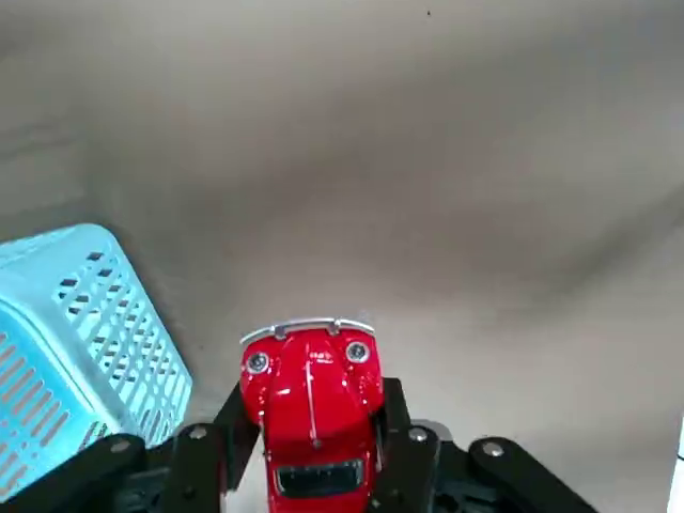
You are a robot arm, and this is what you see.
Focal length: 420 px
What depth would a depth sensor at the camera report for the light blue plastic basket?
Approximately 32.5 centimeters

